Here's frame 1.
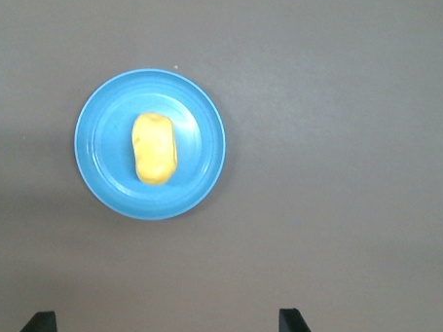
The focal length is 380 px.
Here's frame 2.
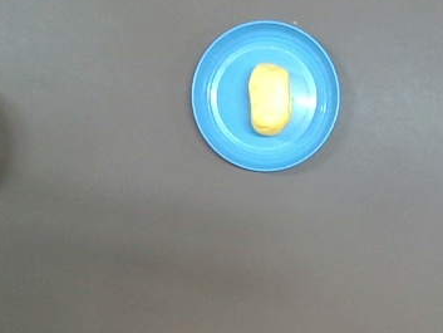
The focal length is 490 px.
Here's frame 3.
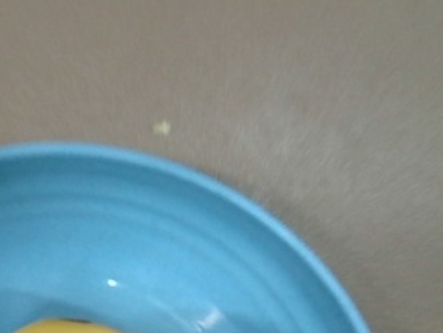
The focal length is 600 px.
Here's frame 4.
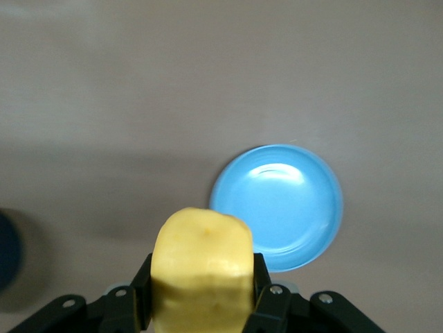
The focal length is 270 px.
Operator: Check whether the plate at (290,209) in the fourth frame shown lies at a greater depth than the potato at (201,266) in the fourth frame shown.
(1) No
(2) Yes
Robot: (2) Yes
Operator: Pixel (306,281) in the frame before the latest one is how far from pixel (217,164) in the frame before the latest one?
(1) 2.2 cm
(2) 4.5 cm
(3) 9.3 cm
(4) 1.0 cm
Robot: (2) 4.5 cm
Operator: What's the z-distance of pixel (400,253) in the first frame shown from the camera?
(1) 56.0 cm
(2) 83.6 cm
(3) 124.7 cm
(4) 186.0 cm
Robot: (1) 56.0 cm
